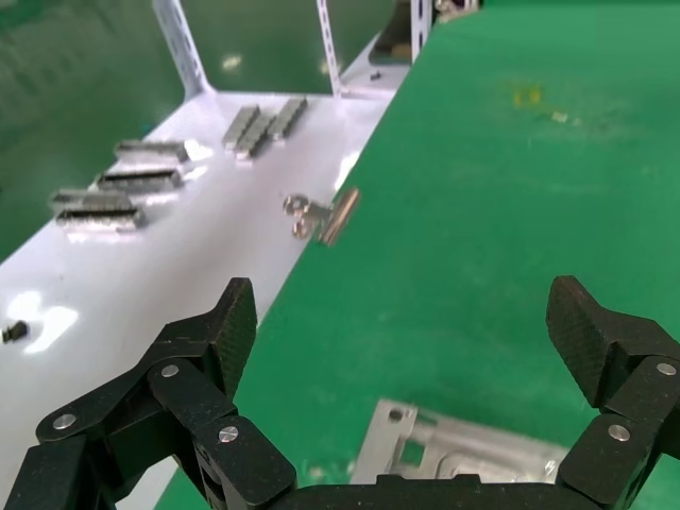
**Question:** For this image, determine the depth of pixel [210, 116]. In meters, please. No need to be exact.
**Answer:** 0.79m or so.

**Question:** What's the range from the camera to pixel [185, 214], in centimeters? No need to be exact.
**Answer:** Somewhere near 61cm.

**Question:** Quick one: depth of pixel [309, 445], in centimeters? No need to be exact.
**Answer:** Pixel [309, 445] sits about 28cm away.

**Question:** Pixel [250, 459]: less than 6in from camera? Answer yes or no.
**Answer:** yes

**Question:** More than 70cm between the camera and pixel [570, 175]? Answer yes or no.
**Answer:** no

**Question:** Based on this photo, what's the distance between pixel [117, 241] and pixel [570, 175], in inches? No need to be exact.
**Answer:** Somewhere around 21in.

